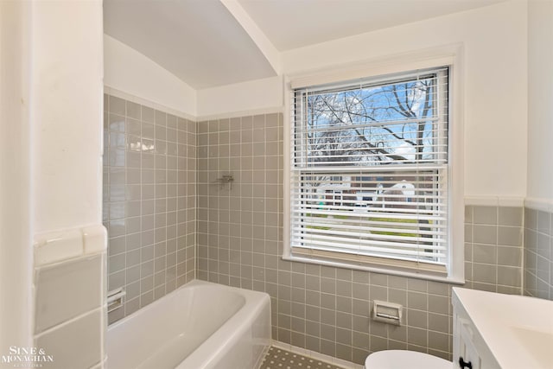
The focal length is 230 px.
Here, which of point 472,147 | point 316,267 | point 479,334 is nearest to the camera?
point 479,334

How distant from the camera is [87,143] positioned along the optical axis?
413 mm

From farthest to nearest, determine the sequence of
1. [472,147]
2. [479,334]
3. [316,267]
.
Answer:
[316,267] > [472,147] > [479,334]

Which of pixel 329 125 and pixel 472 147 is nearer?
pixel 472 147

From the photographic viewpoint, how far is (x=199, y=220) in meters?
2.20

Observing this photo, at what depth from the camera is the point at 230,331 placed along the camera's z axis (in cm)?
141

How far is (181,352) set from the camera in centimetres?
175

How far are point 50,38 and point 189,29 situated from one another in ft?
4.42

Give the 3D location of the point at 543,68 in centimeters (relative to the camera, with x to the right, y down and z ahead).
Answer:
(138, -60, 120)

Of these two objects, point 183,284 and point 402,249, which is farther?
point 183,284

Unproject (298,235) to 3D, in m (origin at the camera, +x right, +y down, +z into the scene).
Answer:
(0.18, 0.41, 1.88)

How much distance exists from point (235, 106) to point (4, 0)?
5.90 feet

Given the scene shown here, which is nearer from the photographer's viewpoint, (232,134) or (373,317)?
(373,317)

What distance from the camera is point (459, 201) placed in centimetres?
144

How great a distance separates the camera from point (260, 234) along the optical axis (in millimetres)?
1950

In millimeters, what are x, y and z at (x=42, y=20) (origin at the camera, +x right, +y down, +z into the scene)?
(-358, -251, 354)

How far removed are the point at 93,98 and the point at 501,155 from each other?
1.90m

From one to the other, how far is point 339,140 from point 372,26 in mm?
787

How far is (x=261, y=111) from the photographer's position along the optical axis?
6.37 feet

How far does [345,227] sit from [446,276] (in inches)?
26.8

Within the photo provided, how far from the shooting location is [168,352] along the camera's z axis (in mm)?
1734

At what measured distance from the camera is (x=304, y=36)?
5.54 ft

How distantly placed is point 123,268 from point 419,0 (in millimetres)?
2534
